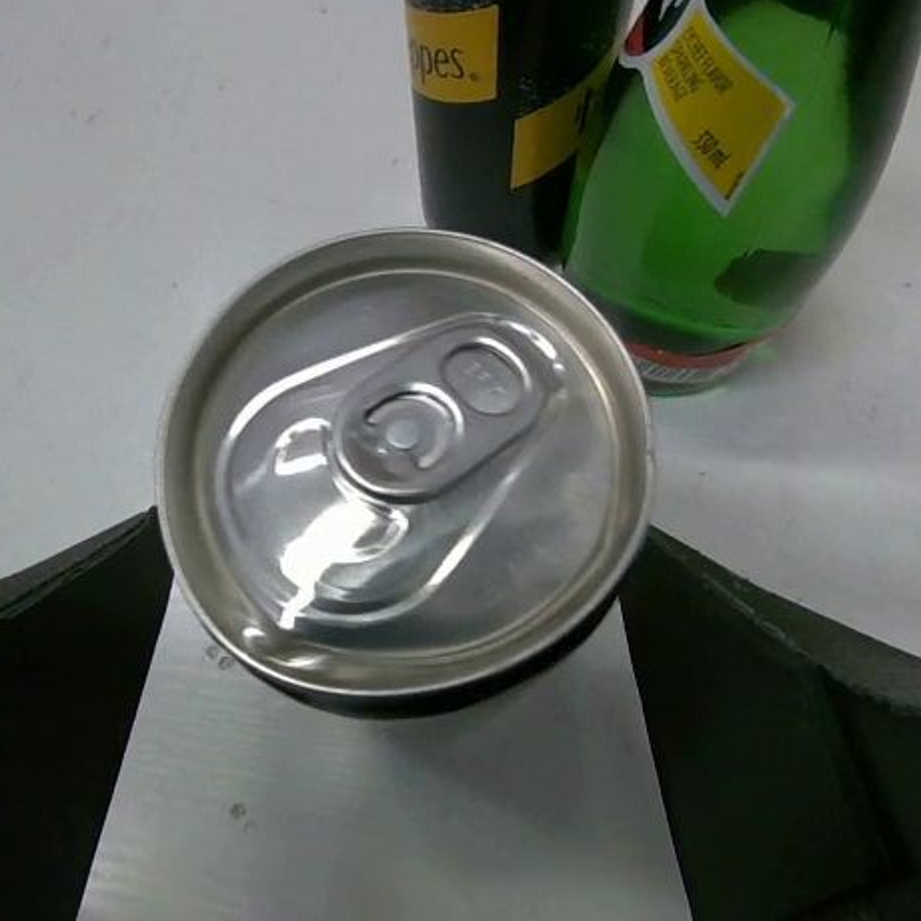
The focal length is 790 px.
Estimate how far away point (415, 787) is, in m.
0.207
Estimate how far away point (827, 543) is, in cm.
22.5
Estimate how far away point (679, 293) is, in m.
0.188
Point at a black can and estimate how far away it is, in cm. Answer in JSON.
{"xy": [513, 39], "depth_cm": 17.2}
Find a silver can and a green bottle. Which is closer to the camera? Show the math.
Silver can: pixel (407, 441), depth ~ 11.5 cm
Green bottle: pixel (743, 125), depth ~ 14.5 cm
Compare the depths: 11.5 < 14.5
Closer: silver can
